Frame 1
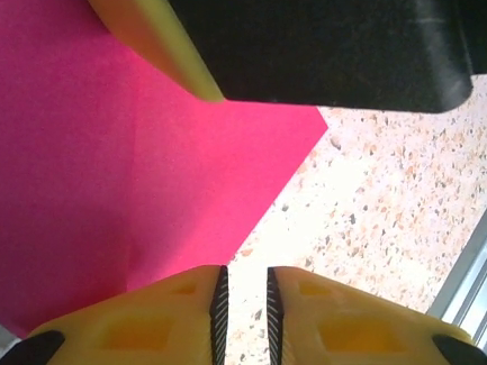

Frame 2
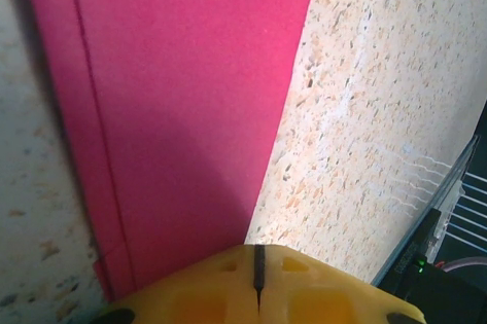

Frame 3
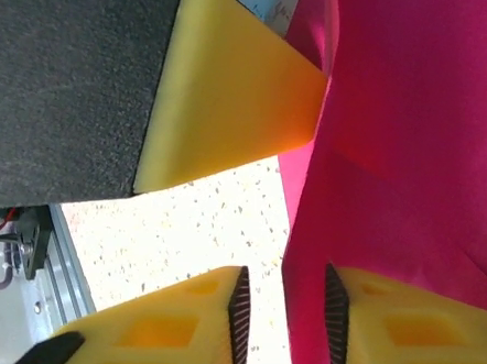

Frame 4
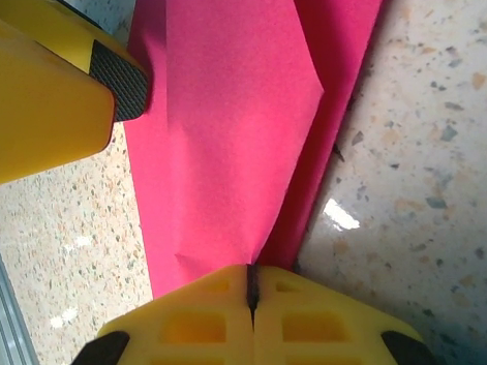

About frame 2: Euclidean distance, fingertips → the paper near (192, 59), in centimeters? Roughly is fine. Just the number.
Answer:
6
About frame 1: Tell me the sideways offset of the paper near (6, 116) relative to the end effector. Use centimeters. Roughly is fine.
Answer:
left 5
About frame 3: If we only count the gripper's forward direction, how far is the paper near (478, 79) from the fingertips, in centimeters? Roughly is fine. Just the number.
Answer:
2
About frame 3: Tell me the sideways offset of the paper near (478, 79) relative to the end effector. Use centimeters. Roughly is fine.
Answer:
right 4
